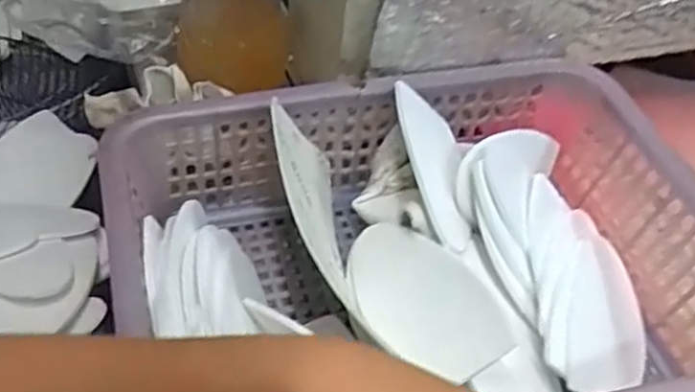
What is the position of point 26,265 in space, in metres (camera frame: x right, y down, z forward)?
(-0.229, 0.049, 0.477)

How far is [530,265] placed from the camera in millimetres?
413

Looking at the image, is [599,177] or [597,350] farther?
[599,177]

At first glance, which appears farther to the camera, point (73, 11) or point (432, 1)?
point (73, 11)

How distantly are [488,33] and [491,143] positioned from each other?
0.078 m

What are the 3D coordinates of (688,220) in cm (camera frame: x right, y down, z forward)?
(18.5, 1.4, 41.7)

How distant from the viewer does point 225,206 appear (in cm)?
46.9

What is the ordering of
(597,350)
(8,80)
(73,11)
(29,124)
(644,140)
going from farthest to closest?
(8,80), (29,124), (73,11), (644,140), (597,350)

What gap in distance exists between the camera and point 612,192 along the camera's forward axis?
0.469 metres

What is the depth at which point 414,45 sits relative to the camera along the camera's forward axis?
45.4 centimetres

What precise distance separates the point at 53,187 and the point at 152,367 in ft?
1.294

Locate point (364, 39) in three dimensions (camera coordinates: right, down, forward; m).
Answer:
(0.009, -0.097, 0.446)

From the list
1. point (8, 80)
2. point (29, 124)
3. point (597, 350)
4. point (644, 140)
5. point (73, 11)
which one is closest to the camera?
point (597, 350)

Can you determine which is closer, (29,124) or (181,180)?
(181,180)

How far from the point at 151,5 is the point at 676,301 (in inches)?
16.76

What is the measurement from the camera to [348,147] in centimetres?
47.1

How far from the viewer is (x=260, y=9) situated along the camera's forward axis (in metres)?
0.545

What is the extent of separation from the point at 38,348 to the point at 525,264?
0.269 metres

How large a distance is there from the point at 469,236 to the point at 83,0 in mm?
350

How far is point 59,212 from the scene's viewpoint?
20.84 inches

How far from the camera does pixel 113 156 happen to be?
1.331 feet

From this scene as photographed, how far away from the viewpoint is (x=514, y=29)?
1.532 ft

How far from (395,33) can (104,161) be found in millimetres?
195
